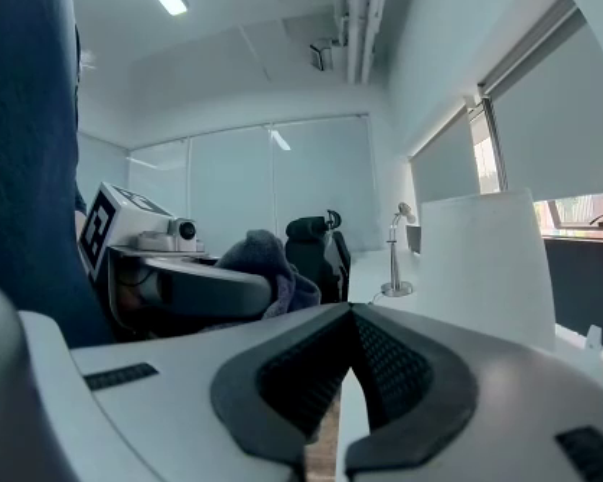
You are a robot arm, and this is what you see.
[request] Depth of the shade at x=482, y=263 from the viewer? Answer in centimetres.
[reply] 13.2 cm
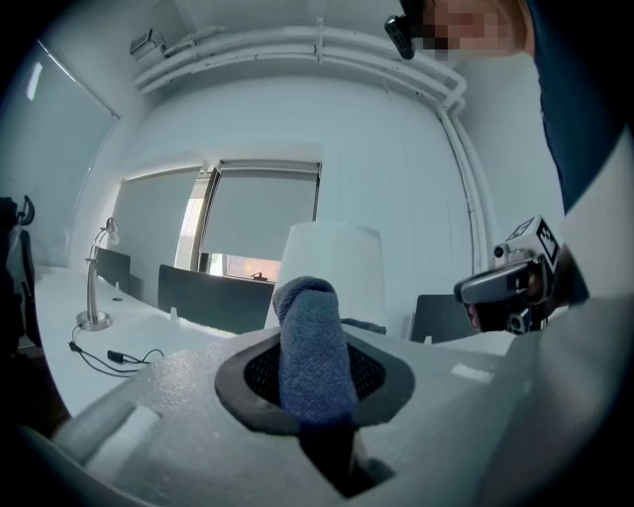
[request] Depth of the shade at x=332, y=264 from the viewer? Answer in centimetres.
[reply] 13.4 cm
